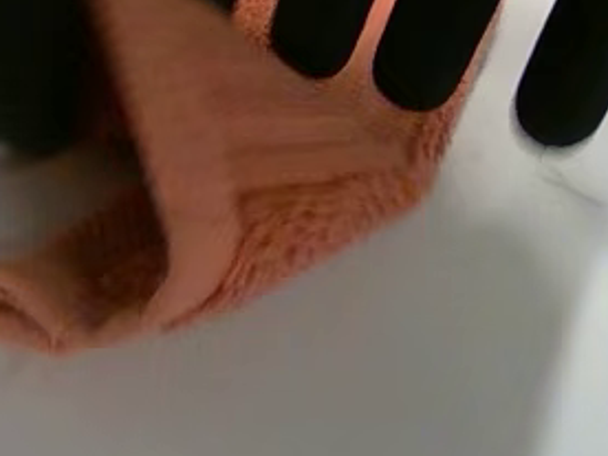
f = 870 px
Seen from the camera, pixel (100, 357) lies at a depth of 11 cm.
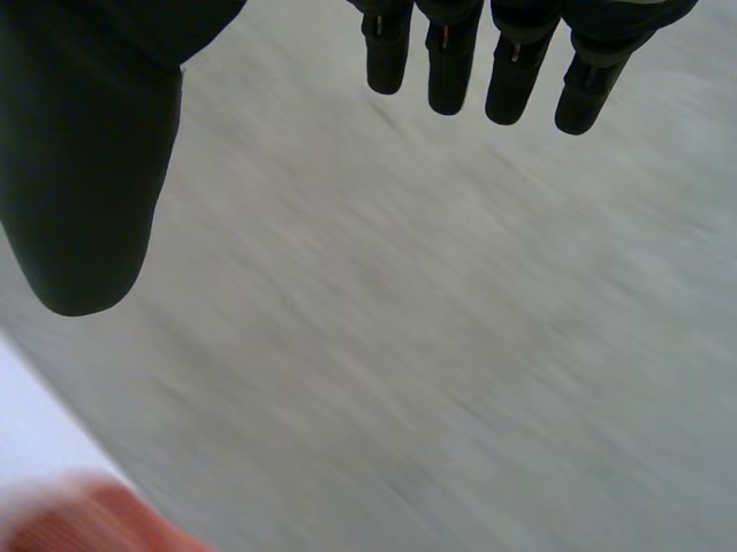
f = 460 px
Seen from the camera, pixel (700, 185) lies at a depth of 66 cm.
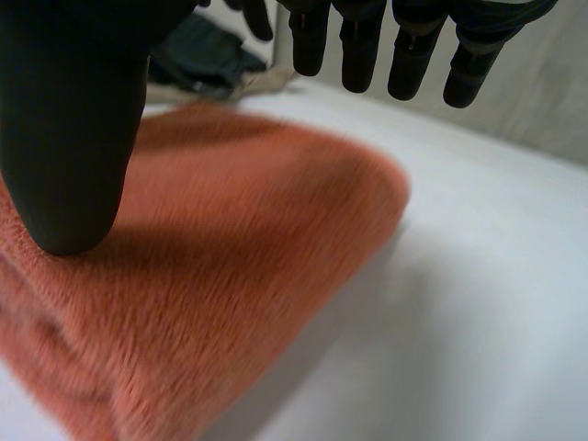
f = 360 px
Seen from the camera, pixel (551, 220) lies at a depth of 32 cm.
